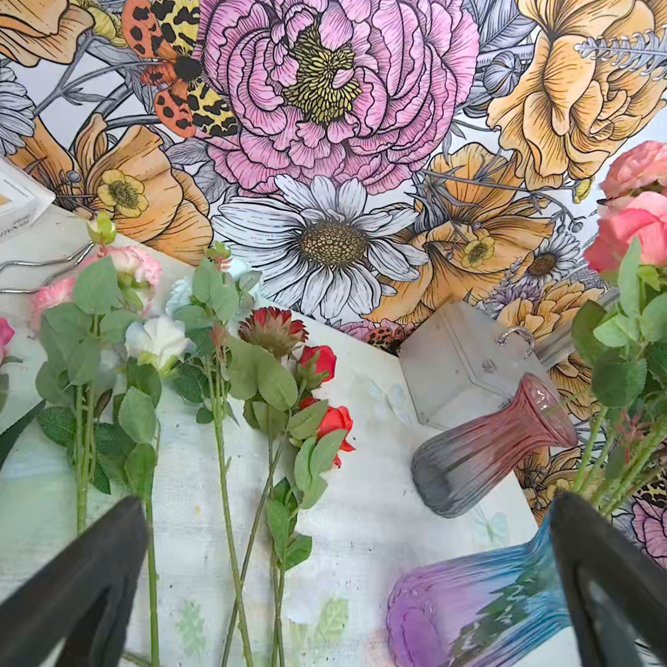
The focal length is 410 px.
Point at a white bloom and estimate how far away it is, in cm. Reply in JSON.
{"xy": [315, 243], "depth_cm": 63.0}
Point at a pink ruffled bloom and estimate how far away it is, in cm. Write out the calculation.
Position in the image: (336, 26)
Endpoints: (202, 61), (475, 61)
Span in the image = 475 - 202 = 273 px
Actual span ≈ 31.7 cm
Depth = focal length × actual span / span in the image = 410 × 31.7 / 273 = 47.6 cm
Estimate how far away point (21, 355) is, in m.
0.368
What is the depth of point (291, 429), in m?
0.470
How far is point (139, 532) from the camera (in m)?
0.093
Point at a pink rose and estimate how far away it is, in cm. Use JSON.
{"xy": [655, 220], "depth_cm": 33.4}
